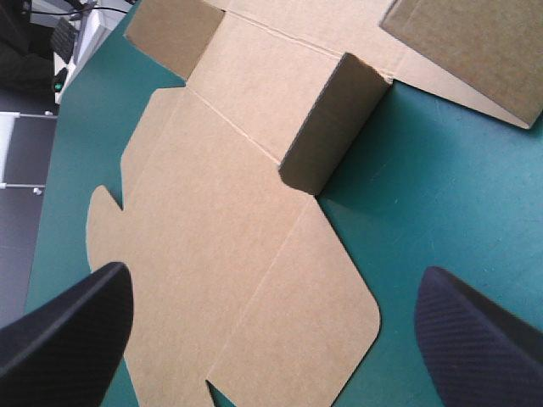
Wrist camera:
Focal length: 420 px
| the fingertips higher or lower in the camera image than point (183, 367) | Higher |
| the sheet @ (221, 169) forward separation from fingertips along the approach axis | 11.7 inches |
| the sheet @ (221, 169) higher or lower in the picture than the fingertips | Higher |
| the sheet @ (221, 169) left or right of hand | Left |
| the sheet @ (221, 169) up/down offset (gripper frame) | 2.5 inches down |
